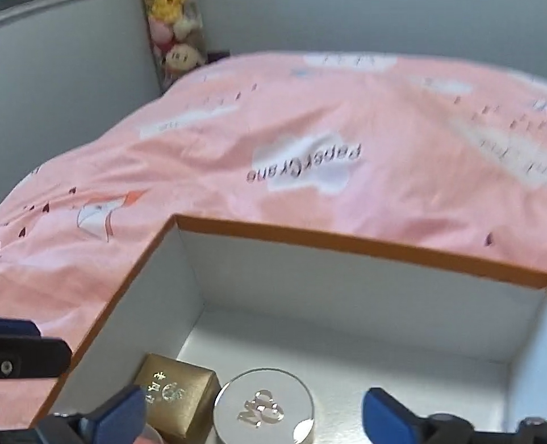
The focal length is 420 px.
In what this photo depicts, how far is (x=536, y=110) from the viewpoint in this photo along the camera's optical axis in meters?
0.764

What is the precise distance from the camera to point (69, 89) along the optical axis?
158.7cm

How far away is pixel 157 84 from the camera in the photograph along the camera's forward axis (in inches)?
84.11

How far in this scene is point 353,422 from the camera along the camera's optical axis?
0.976 feet

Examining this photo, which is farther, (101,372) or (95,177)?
(95,177)

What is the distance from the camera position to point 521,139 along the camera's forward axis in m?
0.645

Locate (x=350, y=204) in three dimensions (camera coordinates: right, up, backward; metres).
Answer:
(0.095, 0.023, -0.528)

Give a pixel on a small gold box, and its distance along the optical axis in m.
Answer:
[177, 397], 0.284 m

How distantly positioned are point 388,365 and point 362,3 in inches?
73.48

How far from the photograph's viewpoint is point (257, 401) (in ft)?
0.962

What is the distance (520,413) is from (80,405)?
0.310 metres

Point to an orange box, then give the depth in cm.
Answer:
[375,250], 29.2 cm

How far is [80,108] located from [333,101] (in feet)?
4.646

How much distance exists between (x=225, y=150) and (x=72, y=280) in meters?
0.328

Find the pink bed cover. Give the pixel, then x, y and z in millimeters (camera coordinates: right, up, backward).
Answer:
(375, 109), at (148, 168, -597)

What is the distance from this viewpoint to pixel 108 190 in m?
0.560

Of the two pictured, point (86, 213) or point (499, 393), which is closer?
point (499, 393)

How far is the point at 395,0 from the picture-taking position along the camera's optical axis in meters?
1.711

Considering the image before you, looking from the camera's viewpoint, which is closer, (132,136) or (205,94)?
(132,136)

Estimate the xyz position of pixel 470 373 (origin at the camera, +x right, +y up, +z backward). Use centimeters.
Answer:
(16.8, -12.1, -31.6)
